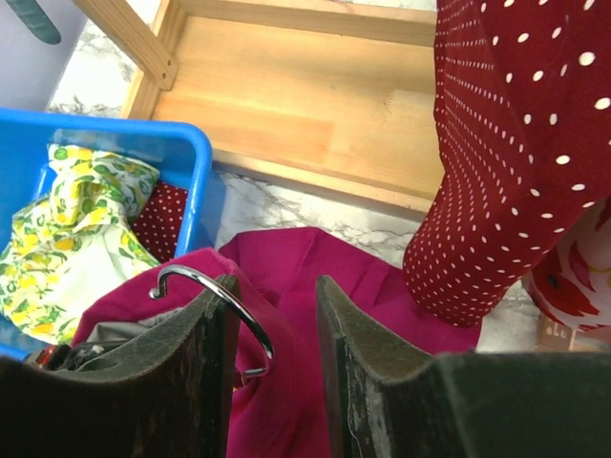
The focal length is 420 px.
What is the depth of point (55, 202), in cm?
47.7
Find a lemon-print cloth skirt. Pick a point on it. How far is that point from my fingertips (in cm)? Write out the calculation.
Where the fingertips would meet: pixel (276, 284), depth ≈ 14.9 cm
Lemon-print cloth skirt: pixel (73, 253), depth ≈ 48.6 cm
Ahead = object depth − fingertip depth = 48.6 − 14.9 = 33.7 cm
Right of the fingertips ≈ -25.1 cm
Down from the fingertips ≈ 0.7 cm
Distance = √(ahead² + right² + down²) = √(33.7² + (-25.1)² + 0.7²) = 42.0 cm
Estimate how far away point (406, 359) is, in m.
0.074
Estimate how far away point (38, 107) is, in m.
0.727
